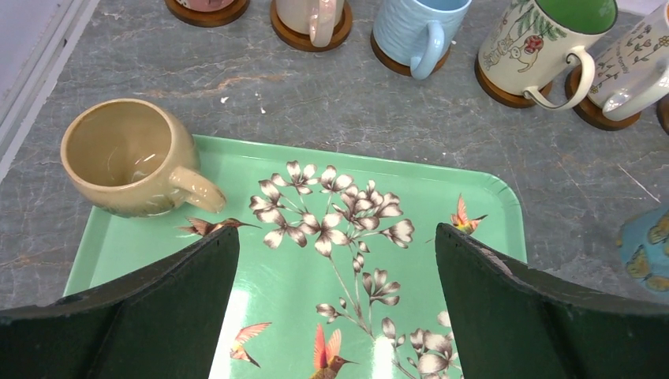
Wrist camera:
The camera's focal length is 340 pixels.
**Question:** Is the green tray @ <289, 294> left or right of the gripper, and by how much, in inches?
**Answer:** left: 1.9 in

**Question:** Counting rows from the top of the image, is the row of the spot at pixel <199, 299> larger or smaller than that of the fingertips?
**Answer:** larger

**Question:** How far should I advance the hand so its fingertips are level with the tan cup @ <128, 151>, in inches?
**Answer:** 6.3 in

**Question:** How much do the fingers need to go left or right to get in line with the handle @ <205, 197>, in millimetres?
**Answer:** left: 112 mm

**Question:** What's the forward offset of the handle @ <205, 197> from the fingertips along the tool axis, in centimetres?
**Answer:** 10.1 cm

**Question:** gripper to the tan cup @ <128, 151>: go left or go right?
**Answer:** left

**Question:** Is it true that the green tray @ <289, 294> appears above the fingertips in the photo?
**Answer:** no

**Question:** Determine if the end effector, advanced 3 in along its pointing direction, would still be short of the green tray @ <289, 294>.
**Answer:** no

